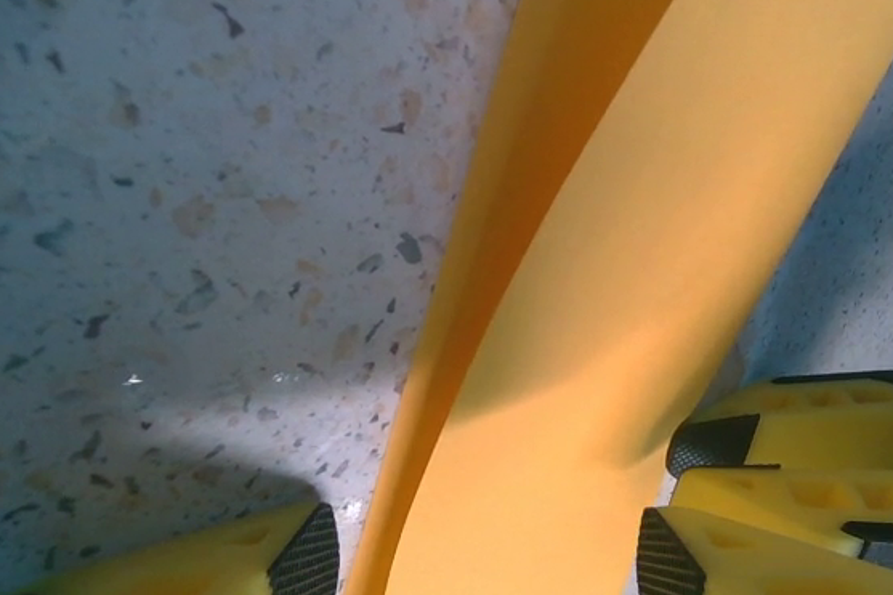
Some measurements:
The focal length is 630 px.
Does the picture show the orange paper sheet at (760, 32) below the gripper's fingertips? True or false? false
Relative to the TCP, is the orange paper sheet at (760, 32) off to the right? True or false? true
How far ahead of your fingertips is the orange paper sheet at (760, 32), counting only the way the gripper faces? 5.3 cm
